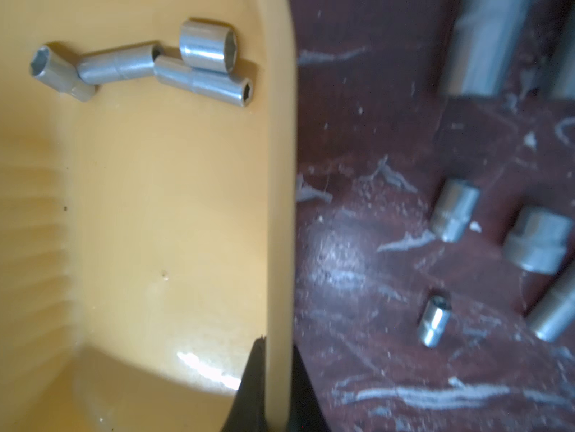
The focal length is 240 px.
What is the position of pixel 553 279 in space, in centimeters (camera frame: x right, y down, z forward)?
(13.2, 3.0, 13.0)

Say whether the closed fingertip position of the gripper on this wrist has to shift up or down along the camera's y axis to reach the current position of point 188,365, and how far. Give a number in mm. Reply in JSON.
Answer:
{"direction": "down", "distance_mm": 34}

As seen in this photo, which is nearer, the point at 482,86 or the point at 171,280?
the point at 482,86

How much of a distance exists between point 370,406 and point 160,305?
6.52 inches

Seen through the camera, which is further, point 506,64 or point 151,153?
point 151,153

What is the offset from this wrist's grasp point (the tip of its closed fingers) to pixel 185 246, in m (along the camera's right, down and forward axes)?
(-0.050, -0.034, 0.034)

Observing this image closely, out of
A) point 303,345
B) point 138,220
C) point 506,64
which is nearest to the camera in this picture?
point 506,64

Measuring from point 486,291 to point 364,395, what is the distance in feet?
0.355

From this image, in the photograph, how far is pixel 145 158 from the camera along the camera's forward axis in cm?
12.3

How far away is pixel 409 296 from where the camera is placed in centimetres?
14.8

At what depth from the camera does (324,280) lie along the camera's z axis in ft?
0.506

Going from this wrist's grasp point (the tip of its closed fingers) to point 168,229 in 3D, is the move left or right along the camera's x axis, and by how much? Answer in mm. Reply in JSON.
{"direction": "left", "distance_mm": 60}

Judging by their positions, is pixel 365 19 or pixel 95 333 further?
pixel 95 333

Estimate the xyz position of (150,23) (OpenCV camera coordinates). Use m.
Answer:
(-0.061, -0.080, 0.103)

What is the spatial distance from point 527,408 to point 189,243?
0.225 m

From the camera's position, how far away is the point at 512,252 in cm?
11.7

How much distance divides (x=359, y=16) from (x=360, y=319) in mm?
153

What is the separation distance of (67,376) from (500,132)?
10.31 inches

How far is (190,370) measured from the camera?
0.144 m

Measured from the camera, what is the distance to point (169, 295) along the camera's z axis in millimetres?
137

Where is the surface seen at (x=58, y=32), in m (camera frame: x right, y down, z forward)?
(-0.106, -0.078, 0.104)

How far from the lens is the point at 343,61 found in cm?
11.1

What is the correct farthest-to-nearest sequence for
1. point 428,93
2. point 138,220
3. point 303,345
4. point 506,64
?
point 303,345 → point 138,220 → point 428,93 → point 506,64

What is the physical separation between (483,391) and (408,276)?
91 mm

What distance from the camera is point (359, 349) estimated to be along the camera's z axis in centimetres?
16.9

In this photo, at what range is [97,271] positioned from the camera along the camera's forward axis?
14.0cm

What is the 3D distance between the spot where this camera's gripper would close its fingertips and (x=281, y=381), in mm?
38
